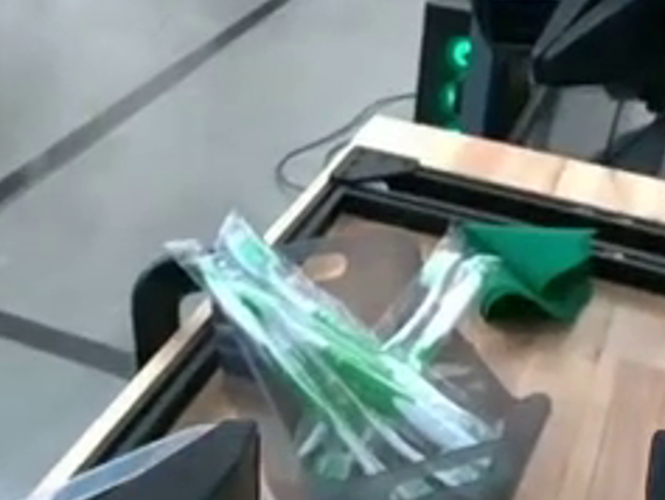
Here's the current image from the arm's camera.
- distance to pixel 88,316 minus distance to pixel 495,417 (m): 1.53
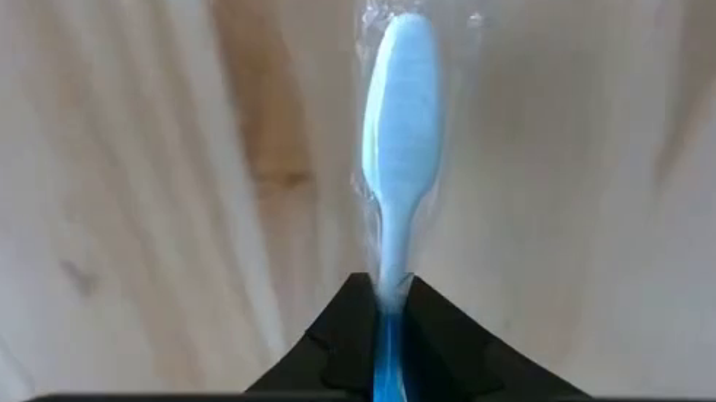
- distance to pixel 387,331 minus distance to pixel 455,367 (m): 0.03
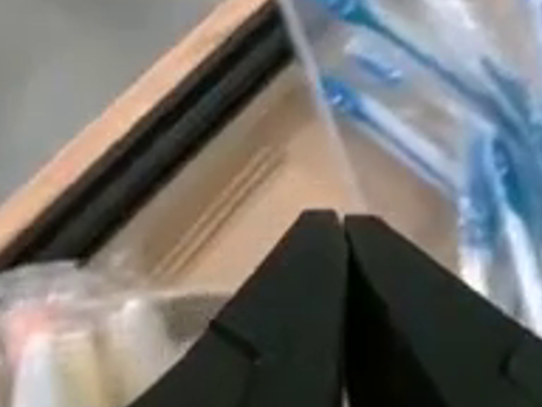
- distance to pixel 193,4 minus distance to pixel 210,83 (m): 1.08
